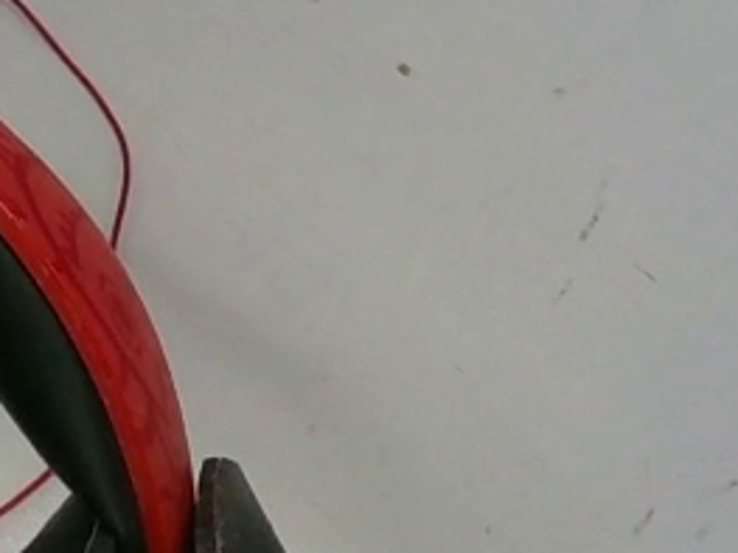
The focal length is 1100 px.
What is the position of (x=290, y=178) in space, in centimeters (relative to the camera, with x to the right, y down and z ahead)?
(-3.6, -4.4, 49.9)

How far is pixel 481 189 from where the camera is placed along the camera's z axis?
0.513 metres

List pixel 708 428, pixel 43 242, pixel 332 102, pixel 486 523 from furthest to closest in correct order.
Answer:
pixel 332 102, pixel 708 428, pixel 486 523, pixel 43 242

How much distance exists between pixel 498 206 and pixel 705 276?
97mm

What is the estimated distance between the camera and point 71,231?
0.367 feet

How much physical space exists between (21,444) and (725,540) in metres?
0.290

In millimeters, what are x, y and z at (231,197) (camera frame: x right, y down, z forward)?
(-62, -35, 490)

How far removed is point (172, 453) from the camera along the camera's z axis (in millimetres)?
117

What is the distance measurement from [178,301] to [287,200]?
69 mm

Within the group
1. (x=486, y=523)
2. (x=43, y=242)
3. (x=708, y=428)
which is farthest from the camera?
(x=708, y=428)

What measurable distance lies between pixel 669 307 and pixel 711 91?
11.7cm

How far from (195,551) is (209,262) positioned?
36.1cm

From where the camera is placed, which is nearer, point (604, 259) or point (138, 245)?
point (138, 245)

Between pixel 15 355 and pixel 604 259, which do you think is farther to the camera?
pixel 604 259

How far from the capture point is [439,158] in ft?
1.690

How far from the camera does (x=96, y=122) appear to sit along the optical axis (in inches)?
19.44

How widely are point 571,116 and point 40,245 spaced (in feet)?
1.484

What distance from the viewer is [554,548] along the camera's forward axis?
0.451m

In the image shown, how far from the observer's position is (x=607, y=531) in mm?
457

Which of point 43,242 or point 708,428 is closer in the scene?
point 43,242

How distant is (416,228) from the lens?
0.499 meters

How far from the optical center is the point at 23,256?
106 mm

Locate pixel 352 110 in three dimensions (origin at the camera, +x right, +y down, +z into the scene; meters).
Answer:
(-0.009, -0.076, 0.518)
